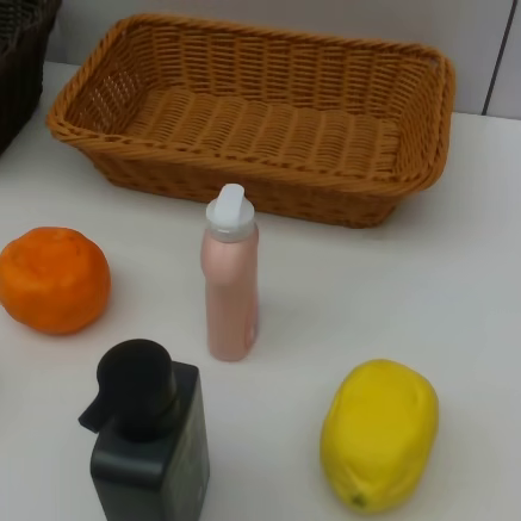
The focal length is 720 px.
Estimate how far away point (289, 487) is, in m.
0.407
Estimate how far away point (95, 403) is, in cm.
29.0
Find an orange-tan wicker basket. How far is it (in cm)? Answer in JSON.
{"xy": [373, 197], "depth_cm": 50.3}
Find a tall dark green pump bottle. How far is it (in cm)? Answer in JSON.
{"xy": [153, 477], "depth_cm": 30.4}
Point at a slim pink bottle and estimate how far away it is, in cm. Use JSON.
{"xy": [231, 293], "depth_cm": 42.1}
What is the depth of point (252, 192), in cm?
53.4
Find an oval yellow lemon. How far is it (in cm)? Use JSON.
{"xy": [380, 435], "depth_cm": 37.0}
